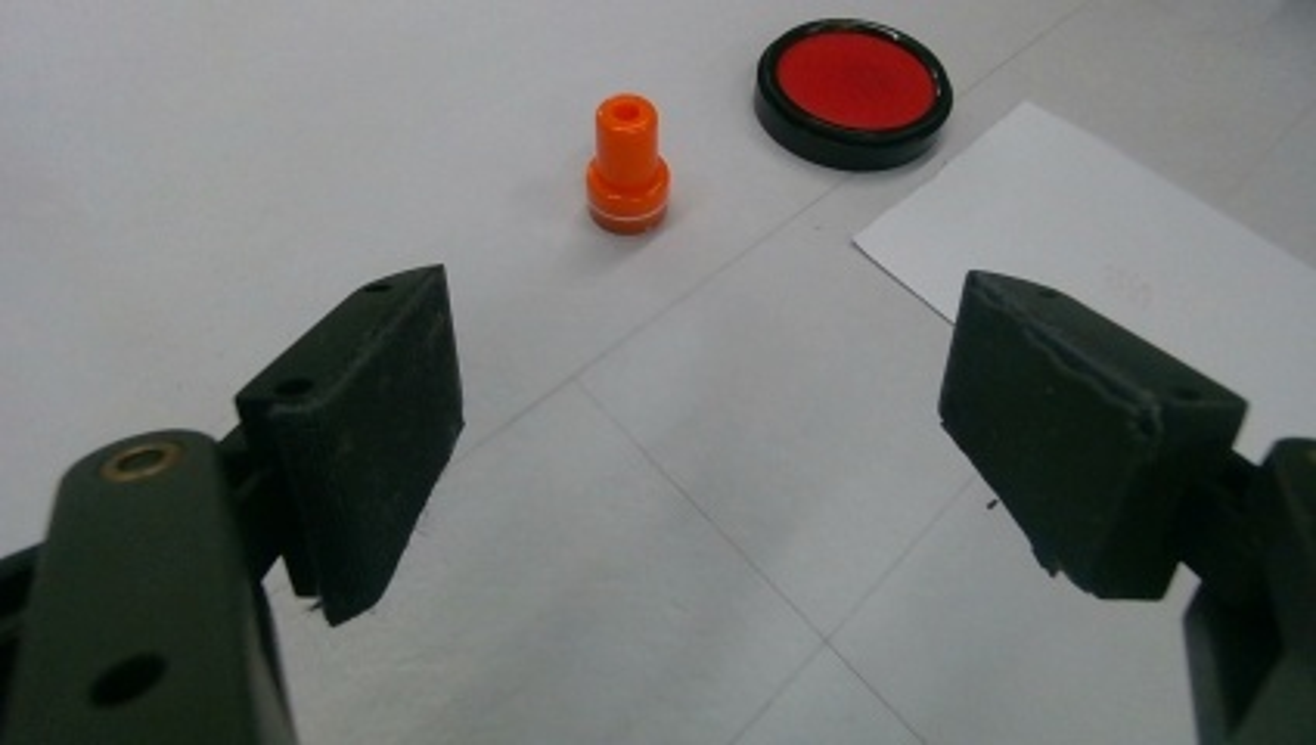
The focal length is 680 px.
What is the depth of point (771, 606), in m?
0.15
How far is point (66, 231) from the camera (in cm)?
20.3
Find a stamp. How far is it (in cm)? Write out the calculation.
Pixel: (625, 166)
Edges: (628, 94), (628, 234)
Size in the image = 234 - 94 = 140 px
Actual size ≈ 4.0 cm
Depth = focal length × actual size / size in the image = 680 × 4.0 / 140 = 19.4 cm
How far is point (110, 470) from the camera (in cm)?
6.7
